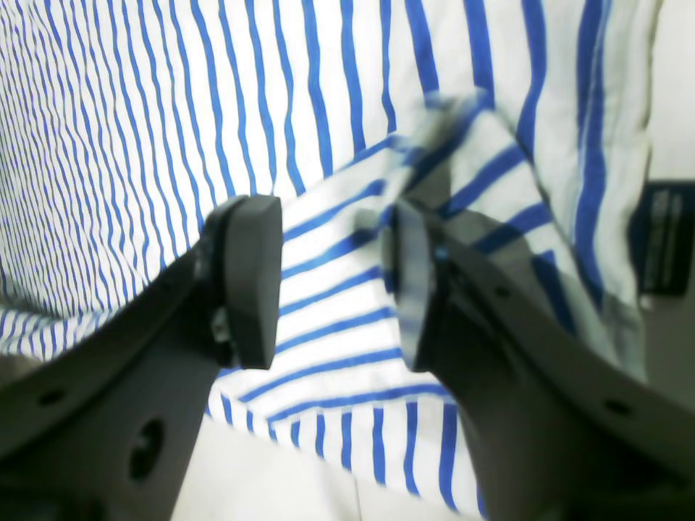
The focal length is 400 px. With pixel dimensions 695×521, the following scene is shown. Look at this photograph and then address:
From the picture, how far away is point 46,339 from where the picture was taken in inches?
16.52

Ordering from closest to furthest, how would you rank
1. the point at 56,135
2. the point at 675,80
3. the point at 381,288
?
the point at 675,80, the point at 381,288, the point at 56,135

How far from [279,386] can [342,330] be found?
6.3 cm

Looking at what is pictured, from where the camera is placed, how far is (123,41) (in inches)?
10.56

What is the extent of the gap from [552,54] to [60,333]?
482mm

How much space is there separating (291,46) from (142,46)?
134 mm

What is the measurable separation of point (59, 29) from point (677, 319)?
446mm

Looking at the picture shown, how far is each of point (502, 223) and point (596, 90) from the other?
50 mm

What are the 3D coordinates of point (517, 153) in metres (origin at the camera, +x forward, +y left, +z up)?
(0.136, -0.057, 0.036)

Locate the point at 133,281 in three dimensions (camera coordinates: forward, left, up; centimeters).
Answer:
(31.5, 17.4, -1.7)

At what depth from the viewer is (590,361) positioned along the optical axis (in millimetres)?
63

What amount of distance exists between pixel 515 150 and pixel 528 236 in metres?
0.031

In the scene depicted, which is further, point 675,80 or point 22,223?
point 22,223

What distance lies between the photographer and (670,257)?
0.125m

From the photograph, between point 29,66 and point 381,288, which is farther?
point 29,66

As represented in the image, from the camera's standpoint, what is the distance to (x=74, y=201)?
0.351 m

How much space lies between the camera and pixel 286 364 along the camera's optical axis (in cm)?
22.2

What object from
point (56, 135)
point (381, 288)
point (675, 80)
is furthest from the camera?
point (56, 135)

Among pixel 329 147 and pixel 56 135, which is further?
pixel 56 135

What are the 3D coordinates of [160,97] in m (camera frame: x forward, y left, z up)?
(0.254, 0.122, 0.106)

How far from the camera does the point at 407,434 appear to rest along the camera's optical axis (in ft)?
0.612

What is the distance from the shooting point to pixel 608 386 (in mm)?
58

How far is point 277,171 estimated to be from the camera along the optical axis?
0.678ft
